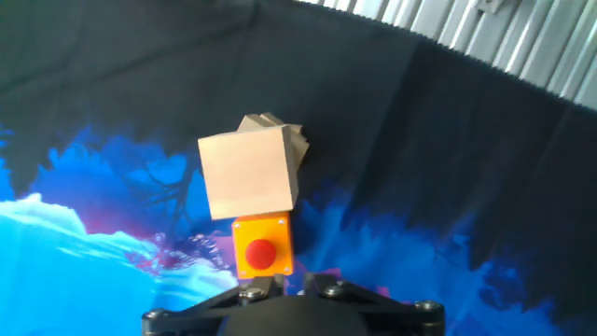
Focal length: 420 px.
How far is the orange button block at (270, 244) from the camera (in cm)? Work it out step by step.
Physical size ≈ 7.4 cm
Endpoints: (235, 249), (291, 242)
Apparent size = √((291 − 235)² + (249 − 242)²) = 56 px
Distance from the camera = focal length × physical size / apparent size = 420 × 7.4 / 56 = 55.5 cm
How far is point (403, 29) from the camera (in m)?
0.557
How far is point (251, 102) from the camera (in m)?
0.584
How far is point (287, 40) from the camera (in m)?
0.568
